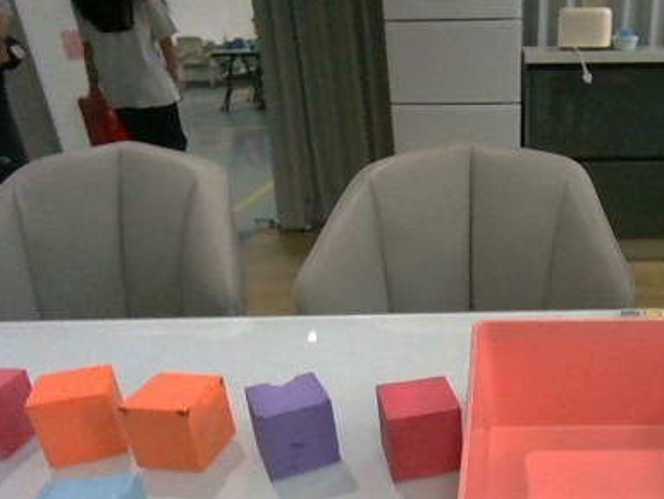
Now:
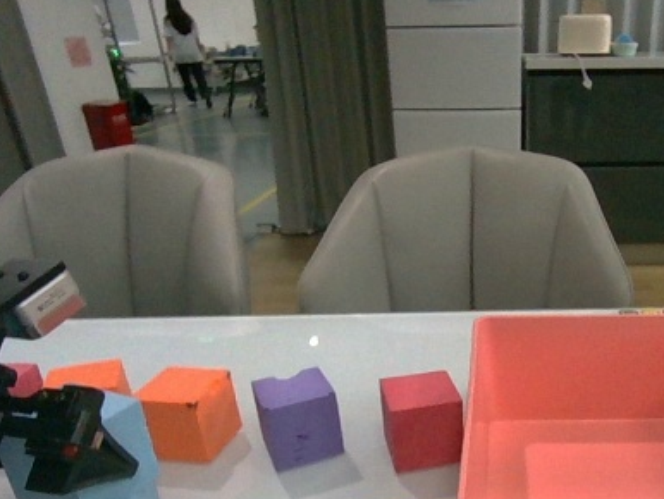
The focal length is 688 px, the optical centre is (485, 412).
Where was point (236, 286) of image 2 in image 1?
[231, 285]
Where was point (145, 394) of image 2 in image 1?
[135, 402]
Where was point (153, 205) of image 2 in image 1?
[147, 203]
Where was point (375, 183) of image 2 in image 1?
[373, 180]
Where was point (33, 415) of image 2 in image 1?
moved
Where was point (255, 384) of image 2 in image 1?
[248, 391]
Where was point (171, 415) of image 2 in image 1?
[162, 423]
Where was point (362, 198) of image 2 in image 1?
[359, 196]
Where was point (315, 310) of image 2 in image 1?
[312, 311]
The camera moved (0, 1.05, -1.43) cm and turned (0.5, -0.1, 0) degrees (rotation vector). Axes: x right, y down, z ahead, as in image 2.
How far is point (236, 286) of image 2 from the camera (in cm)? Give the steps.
Match in image 1: (231, 285)
Lens distortion: small
Without the rotation = (231, 285) rotated by (-0.5, 0.1, 0) degrees = (233, 291)
Disparity in y = 291 - 286 = 5 px, too small to triangulate
Estimated depth: about 100.5 cm
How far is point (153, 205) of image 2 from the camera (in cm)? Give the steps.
Match in image 1: (147, 203)
Lens distortion: small
Without the rotation = (147, 203) rotated by (-0.5, 0.1, 0) degrees = (149, 210)
Disparity in y = 210 - 205 = 5 px, too small to triangulate
Estimated depth: about 106.1 cm
